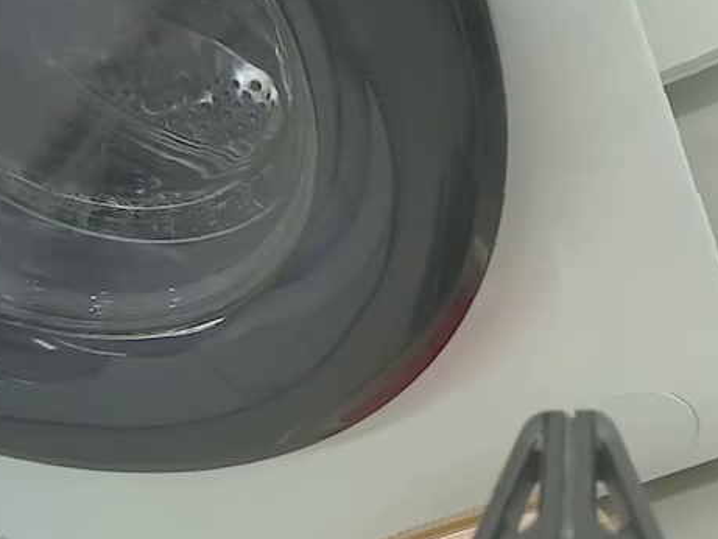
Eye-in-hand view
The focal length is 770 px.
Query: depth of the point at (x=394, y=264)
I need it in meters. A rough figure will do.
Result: The camera is 0.46 meters from the point at (x=394, y=264).
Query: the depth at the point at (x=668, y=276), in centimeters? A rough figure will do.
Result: Its depth is about 47 centimeters.
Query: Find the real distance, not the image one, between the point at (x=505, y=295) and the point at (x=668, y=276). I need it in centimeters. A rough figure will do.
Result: I'd say 11 centimeters.
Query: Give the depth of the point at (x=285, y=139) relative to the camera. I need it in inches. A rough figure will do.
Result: I'd estimate 19 inches.
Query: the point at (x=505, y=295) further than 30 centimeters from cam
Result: yes
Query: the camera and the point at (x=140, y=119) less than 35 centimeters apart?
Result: no
